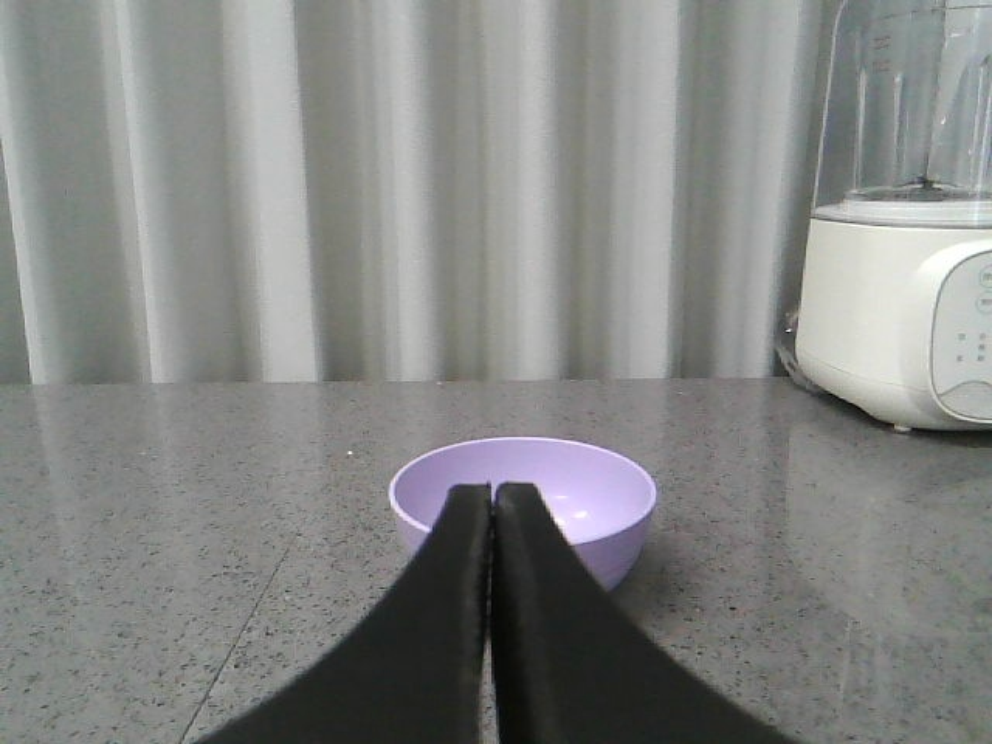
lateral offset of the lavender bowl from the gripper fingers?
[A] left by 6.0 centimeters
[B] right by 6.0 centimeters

B

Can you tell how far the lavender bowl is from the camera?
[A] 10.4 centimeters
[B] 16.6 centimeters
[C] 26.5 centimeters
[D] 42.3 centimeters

D

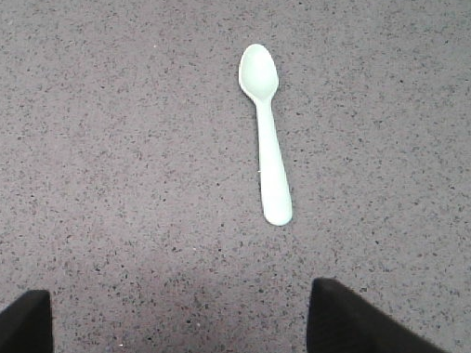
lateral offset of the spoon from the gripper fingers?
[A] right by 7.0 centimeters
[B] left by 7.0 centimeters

A

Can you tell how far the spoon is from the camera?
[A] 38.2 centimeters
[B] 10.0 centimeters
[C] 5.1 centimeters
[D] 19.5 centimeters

A

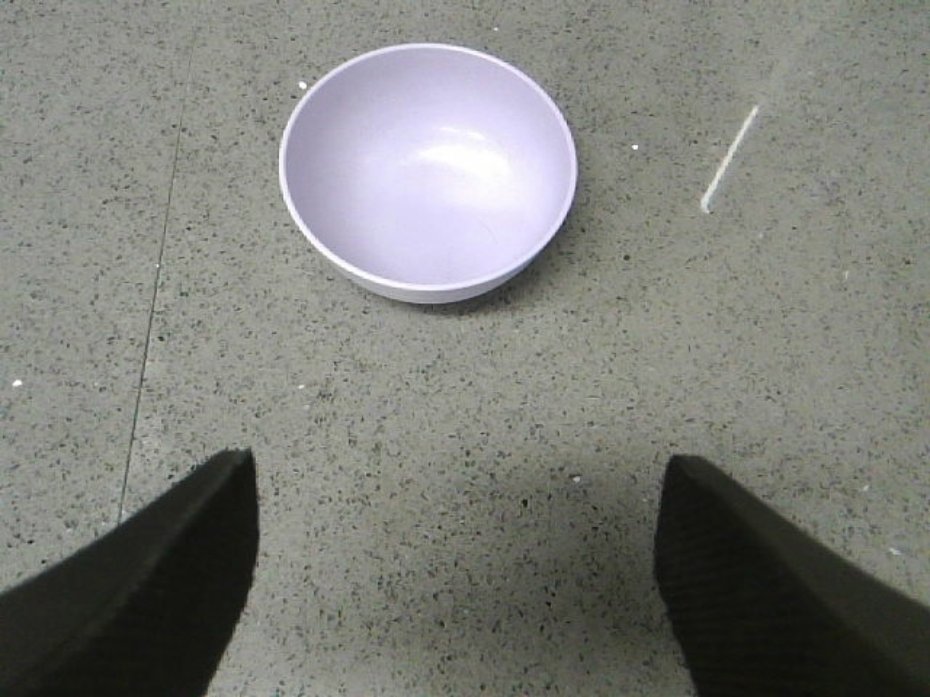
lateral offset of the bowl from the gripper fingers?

left by 1.6 centimeters

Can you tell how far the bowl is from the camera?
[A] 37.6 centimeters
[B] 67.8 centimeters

A

